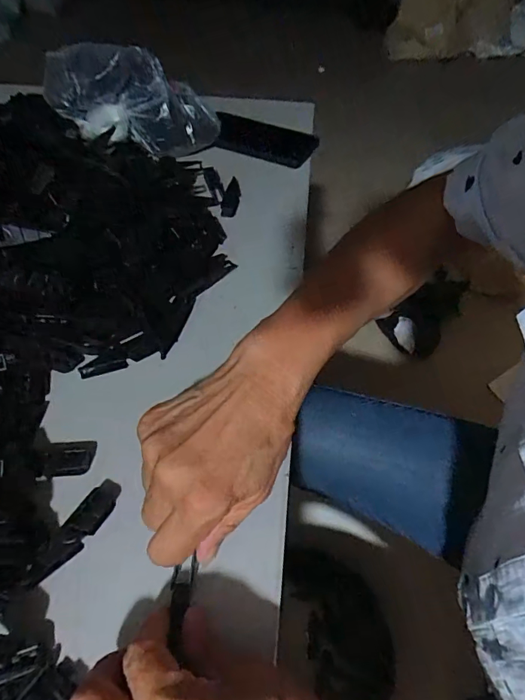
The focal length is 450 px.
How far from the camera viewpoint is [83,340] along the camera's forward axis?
36.2 centimetres

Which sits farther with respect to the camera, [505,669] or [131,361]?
[131,361]

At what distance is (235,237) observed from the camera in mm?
480

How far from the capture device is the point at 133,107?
0.52m

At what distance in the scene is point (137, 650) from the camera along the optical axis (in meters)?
0.20

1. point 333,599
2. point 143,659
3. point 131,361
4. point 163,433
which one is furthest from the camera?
point 333,599

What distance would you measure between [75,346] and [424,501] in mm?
339

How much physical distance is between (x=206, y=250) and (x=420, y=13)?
299 millimetres

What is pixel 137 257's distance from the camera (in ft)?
1.36

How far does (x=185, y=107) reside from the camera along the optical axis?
546 millimetres

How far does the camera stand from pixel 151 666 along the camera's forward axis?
0.634ft

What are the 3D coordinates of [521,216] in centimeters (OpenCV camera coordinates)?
(16.4, -8.5, 28.5)

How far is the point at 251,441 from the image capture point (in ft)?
0.79

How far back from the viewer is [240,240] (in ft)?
1.56

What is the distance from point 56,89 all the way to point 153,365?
1.139 ft

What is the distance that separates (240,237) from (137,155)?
0.594 feet

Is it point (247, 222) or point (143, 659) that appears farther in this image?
point (247, 222)

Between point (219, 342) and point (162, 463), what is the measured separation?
18.2 cm

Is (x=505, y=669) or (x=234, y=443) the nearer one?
(x=234, y=443)

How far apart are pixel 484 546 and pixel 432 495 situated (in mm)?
110

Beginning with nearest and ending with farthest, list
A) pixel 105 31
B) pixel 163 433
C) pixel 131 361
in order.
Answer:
pixel 163 433, pixel 131 361, pixel 105 31

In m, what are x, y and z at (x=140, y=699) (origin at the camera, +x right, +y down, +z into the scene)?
(-0.051, 0.145, 0.187)

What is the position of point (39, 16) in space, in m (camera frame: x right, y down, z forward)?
(-0.221, -0.329, 0.444)
